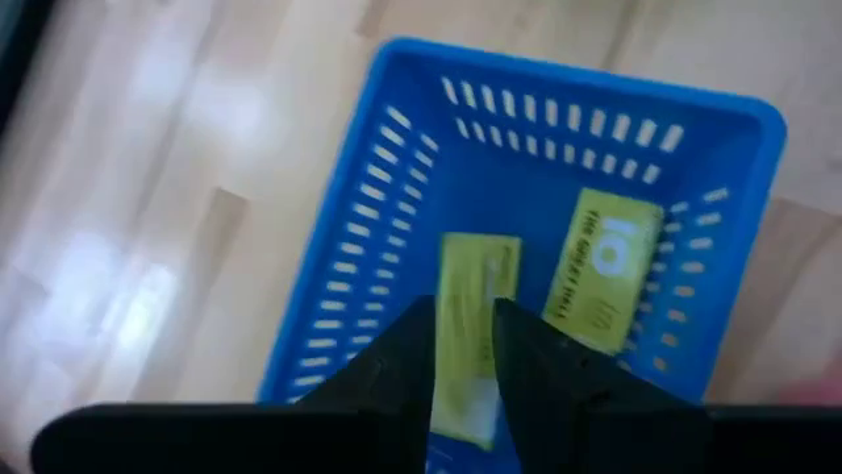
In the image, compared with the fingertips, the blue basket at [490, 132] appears higher.
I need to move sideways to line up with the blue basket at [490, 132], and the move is 18 mm to the right.
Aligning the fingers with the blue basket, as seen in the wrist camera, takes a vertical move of 37 mm up.
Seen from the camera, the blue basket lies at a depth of 182 mm.
